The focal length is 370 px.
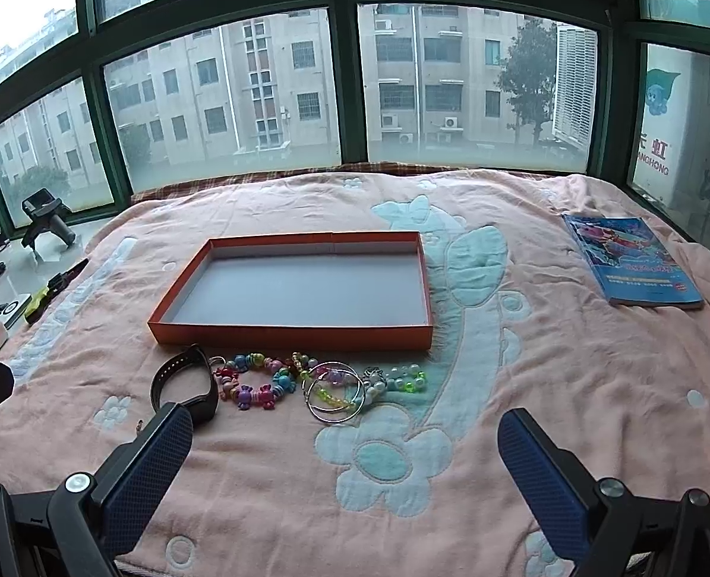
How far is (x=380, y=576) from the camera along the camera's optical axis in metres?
0.170

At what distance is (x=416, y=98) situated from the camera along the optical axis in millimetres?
693

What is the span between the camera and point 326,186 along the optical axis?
2.286 ft

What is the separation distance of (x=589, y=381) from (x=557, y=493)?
274mm

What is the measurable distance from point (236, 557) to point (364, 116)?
760 millimetres

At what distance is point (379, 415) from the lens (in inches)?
11.18

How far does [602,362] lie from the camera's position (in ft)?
0.960

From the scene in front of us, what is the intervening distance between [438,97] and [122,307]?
0.710 m

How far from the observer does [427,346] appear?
33.5 centimetres

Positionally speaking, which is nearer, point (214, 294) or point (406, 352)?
point (406, 352)

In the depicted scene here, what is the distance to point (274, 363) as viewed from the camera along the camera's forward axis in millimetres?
319

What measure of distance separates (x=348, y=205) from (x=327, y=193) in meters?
0.068

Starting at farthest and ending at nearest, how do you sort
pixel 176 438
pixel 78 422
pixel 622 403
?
pixel 78 422, pixel 622 403, pixel 176 438

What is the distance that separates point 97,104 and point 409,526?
0.992 metres

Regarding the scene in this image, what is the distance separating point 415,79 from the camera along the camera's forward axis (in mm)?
668

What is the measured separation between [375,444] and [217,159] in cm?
75.1

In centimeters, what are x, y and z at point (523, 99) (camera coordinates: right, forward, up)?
(37.7, 67.6, 42.2)

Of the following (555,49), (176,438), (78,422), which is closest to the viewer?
(176,438)

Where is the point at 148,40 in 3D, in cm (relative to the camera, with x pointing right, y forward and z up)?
(-44.4, 56.6, 54.9)

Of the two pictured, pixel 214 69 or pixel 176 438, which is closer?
pixel 176 438

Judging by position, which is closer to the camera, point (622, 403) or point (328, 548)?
point (328, 548)

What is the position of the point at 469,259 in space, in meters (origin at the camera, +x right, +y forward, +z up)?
(0.152, 0.467, 0.039)

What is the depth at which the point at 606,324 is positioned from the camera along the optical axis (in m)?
0.335
